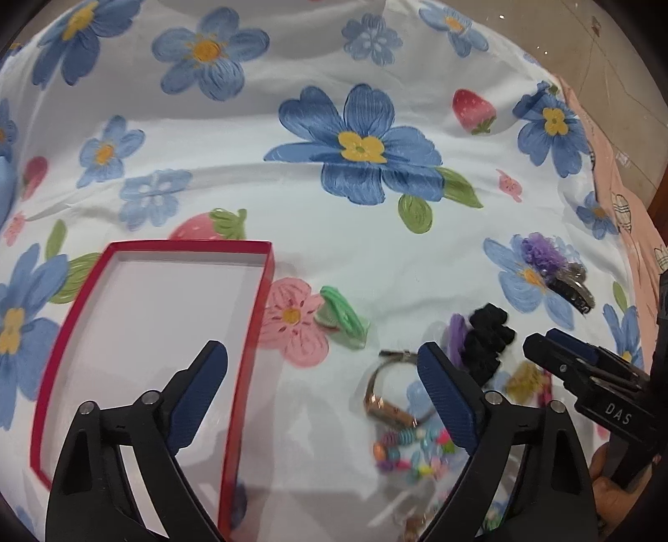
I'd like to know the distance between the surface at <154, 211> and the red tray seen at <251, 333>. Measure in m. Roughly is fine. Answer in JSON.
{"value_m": 0.23}
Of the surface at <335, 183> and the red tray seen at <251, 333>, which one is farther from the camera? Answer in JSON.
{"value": "surface at <335, 183>"}
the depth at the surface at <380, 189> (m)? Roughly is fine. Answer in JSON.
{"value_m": 0.31}
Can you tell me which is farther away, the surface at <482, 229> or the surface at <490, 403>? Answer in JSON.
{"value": "surface at <482, 229>"}
